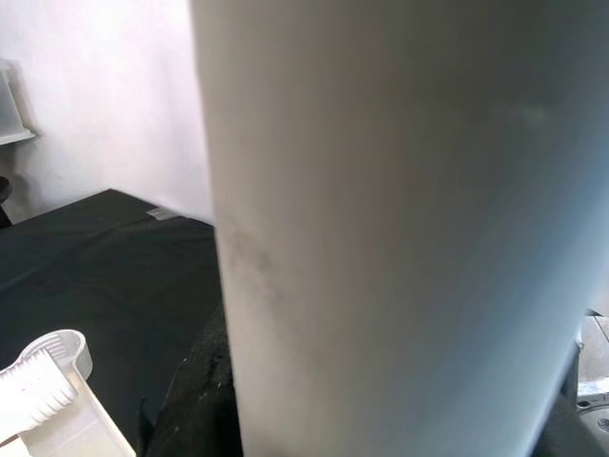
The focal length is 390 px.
the point at <276, 198> further from lens than the point at <210, 348>
(yes/no)
No.

i need the depth for the point at <472, 427>
Use a full sentence.
Measured from the camera, the point at <472, 427> is 5.8 centimetres away.

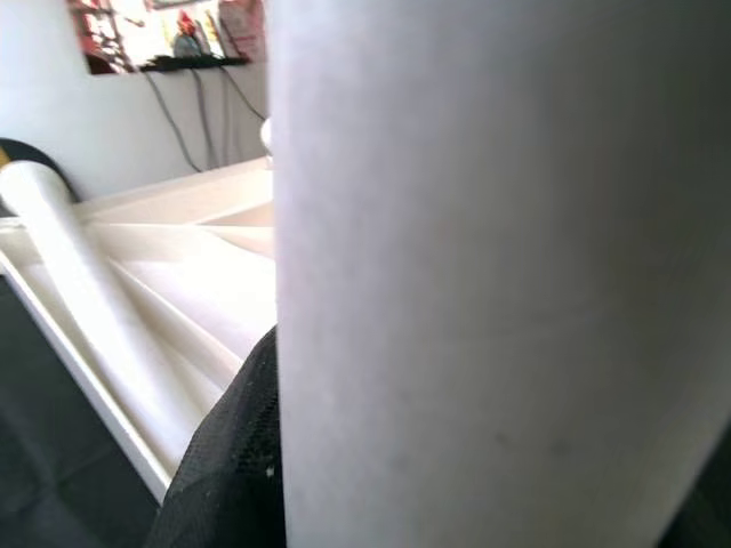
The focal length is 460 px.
i need the depth for the point at <303, 106>
Use a full sentence.
Measured from the camera, the point at <303, 106> is 5.9 centimetres away.

